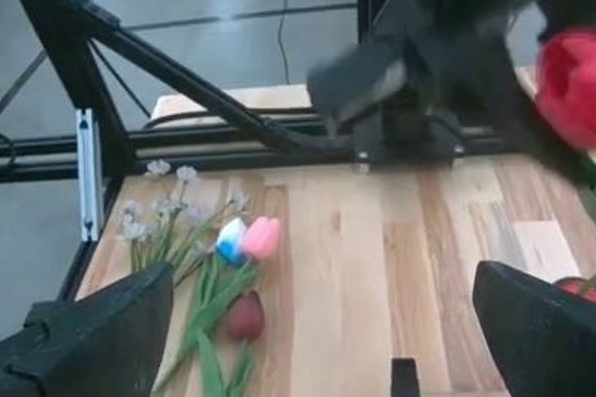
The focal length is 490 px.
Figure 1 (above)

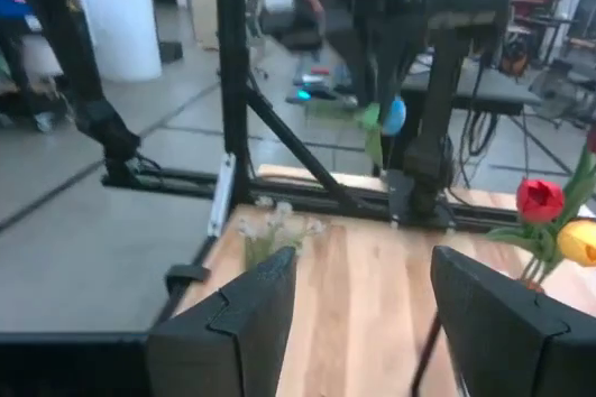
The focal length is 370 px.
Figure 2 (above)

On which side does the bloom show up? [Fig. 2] right
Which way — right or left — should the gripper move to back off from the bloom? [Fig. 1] left
